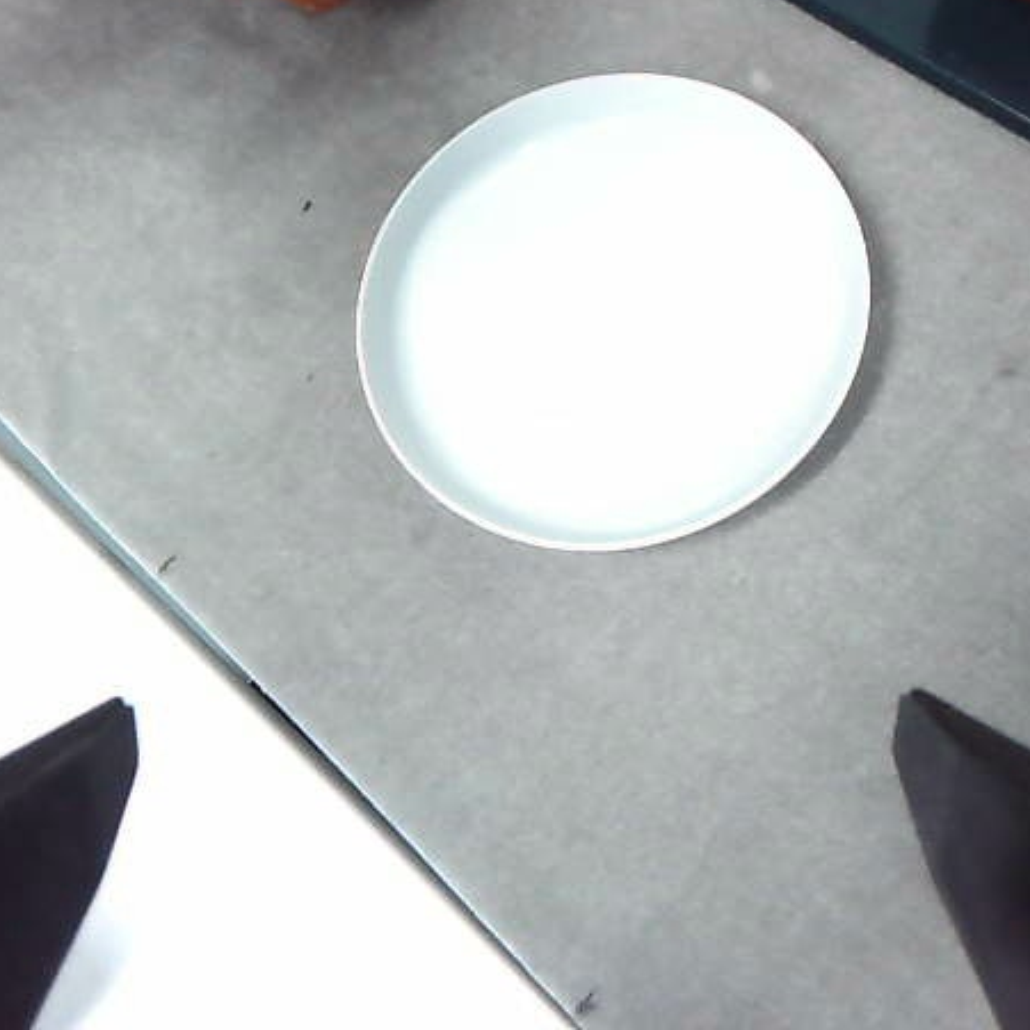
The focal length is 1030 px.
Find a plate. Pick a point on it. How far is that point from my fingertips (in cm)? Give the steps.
Where the fingertips would meet: at (524, 725), depth: about 12.3 cm
Plate: at (613, 316), depth: about 38.8 cm
Forward = object depth - fingertip depth = 38.8 - 12.3 = 26.5 cm
Right of the fingertips: about 3.6 cm
Down from the fingertips: about -9.1 cm
Straight-line distance = sqrt(forward^2 + right^2 + down^2) = sqrt(26.5^2 + 3.6^2 + (-9.1)^2) = 28.2 cm
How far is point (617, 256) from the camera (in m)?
0.394
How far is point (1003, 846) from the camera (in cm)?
9.9
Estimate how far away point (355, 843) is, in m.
0.361
